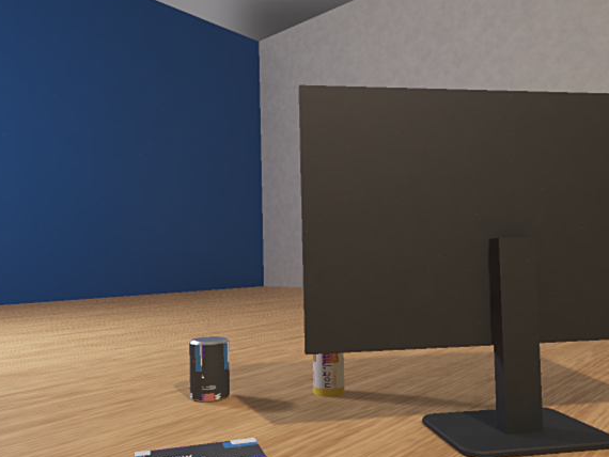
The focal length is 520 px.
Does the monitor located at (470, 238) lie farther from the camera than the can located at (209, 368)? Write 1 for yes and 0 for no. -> 0
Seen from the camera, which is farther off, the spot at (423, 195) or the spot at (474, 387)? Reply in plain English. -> The spot at (474, 387) sits farther back.
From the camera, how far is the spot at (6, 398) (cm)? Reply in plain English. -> The spot at (6, 398) sits about 99.1 centimetres away.
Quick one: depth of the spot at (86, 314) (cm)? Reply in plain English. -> Somewhere near 266.1 centimetres.
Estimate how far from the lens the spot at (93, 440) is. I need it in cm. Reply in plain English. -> Roughly 74.7 centimetres.
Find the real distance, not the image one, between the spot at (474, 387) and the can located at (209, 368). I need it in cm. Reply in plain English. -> 51.3 centimetres
